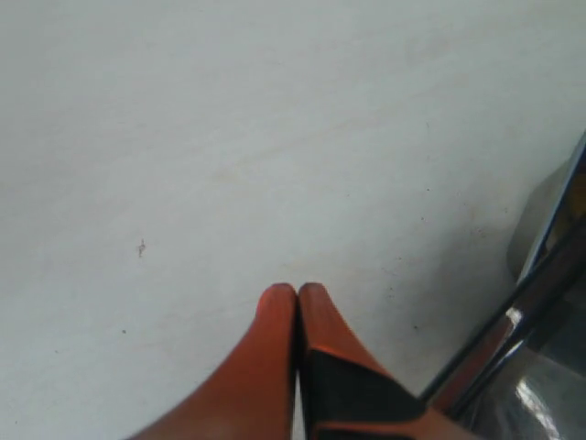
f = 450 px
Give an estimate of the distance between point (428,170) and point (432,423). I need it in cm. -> 18.6 cm
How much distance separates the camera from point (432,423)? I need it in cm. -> 6.1 cm
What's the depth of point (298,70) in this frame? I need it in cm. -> 24.9 cm
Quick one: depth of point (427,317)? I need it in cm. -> 21.3 cm
